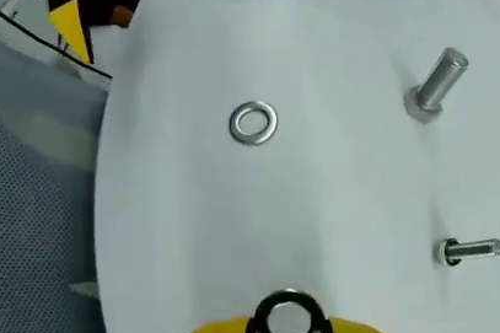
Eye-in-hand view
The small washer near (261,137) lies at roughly 7 in from the camera.
